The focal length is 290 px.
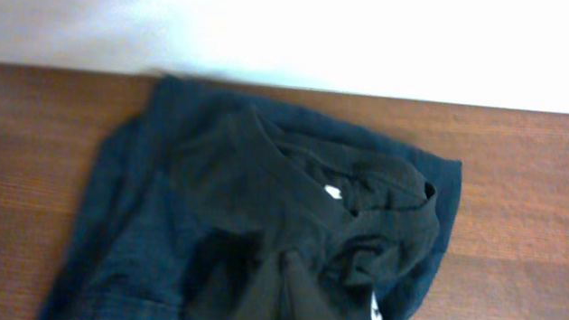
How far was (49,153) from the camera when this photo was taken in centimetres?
29.1

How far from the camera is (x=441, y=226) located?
0.229 metres

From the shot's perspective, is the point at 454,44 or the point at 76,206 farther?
the point at 76,206

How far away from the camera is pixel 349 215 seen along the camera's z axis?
0.706 ft

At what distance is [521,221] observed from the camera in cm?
27.0

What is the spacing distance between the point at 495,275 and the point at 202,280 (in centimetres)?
25.3

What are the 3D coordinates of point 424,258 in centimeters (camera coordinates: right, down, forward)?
(10.7, 7.6, 22.3)

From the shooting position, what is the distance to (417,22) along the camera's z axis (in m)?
0.206

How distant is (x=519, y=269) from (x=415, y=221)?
0.425 feet

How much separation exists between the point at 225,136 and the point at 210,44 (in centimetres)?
8.3

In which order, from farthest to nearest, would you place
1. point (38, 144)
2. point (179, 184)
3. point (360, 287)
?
1. point (38, 144)
2. point (179, 184)
3. point (360, 287)

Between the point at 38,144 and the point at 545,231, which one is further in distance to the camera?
the point at 38,144

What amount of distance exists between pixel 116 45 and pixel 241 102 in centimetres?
13.2

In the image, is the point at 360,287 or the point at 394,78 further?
the point at 394,78

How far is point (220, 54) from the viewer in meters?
0.270

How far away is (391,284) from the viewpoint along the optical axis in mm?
220

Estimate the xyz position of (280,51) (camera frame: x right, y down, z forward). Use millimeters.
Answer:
(-4, -95, 256)

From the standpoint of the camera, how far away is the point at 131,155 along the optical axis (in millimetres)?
261

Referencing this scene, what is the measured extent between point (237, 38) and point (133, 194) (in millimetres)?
159

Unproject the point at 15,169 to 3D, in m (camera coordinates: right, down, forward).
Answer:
(-0.265, 0.009, 0.287)

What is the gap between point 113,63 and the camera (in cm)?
30.3

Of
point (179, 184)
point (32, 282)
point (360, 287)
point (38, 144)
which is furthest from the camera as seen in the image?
point (38, 144)

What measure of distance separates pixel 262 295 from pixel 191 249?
18.1 cm
